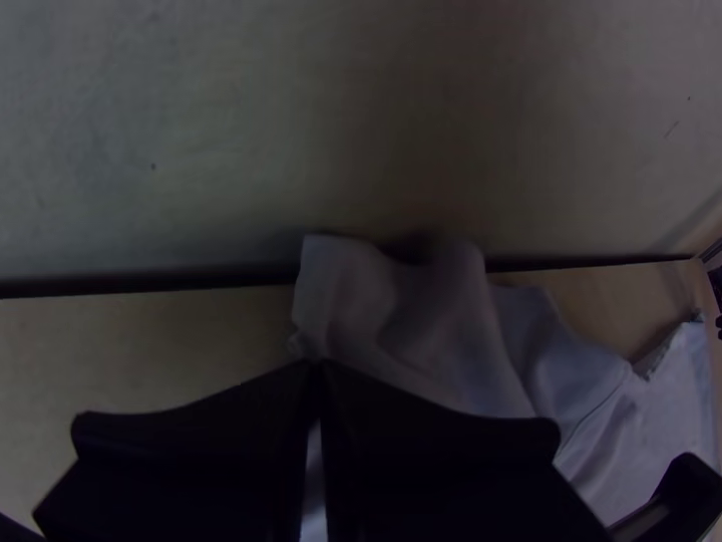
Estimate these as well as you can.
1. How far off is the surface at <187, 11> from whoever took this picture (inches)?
2
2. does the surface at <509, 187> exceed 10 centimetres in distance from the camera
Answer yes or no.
Yes
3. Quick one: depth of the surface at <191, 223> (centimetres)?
12
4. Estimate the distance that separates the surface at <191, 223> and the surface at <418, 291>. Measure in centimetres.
10
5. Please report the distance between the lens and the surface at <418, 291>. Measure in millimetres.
152
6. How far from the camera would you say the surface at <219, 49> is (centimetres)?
7
